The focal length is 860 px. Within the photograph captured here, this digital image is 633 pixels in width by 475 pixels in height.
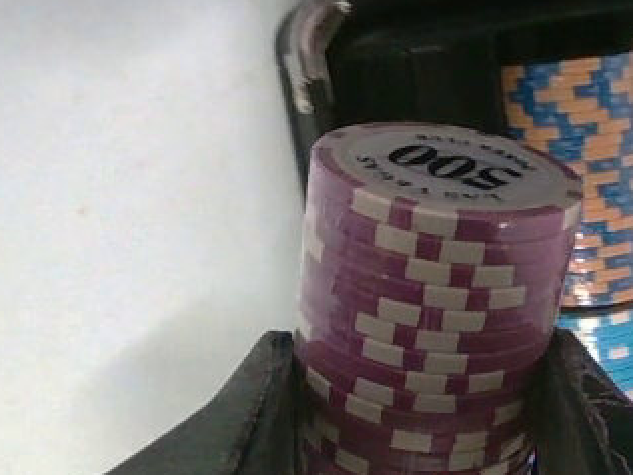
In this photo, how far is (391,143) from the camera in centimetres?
13.3

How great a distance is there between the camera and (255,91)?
0.24 m

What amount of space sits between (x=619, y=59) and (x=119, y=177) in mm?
133

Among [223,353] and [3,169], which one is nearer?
[3,169]

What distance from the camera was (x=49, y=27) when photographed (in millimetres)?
219

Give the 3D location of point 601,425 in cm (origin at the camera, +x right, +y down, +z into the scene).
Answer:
(3.2, 2.1, 9.3)

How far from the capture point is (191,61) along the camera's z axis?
23.1 centimetres

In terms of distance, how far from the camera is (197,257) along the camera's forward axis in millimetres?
239

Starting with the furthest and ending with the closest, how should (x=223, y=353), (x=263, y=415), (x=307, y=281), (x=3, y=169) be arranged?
(x=223, y=353) > (x=3, y=169) > (x=307, y=281) > (x=263, y=415)

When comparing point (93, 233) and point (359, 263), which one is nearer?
point (359, 263)

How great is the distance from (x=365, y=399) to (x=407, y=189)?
0.03 meters

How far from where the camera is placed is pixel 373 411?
0.12m

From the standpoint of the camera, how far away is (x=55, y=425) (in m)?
0.23

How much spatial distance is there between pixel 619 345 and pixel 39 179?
15.8 centimetres

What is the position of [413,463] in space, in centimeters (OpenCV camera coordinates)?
(1.4, 3.3, 12.3)

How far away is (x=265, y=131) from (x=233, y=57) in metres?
0.02

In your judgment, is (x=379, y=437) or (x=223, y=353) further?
(x=223, y=353)

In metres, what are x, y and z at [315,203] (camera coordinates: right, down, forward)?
(0.000, -0.005, 0.126)

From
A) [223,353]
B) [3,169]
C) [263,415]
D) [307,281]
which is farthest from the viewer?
[223,353]

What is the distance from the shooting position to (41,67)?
22.0cm

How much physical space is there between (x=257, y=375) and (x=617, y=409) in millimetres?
48

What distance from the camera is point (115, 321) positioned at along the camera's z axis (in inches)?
9.28
